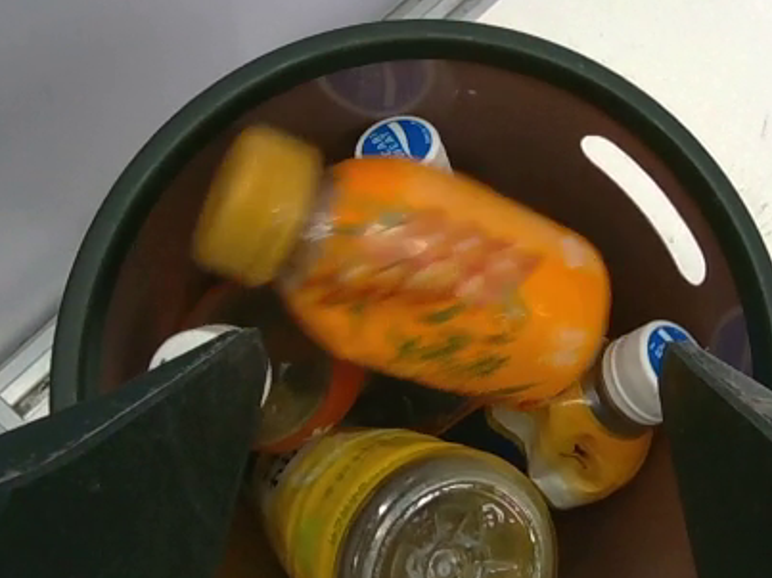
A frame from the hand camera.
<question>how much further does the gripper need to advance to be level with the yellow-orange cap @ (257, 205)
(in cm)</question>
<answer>6.1 cm</answer>
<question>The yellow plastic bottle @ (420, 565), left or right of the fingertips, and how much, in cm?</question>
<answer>1.1 cm left</answer>
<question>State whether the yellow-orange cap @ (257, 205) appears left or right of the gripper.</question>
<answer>left</answer>
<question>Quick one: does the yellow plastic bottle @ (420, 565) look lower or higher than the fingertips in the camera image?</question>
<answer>lower</answer>
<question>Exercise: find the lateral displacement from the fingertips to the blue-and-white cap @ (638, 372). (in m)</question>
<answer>0.052 m right</answer>
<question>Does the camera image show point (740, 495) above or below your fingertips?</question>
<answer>below</answer>
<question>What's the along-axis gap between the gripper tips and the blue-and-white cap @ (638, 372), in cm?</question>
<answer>4.1 cm</answer>
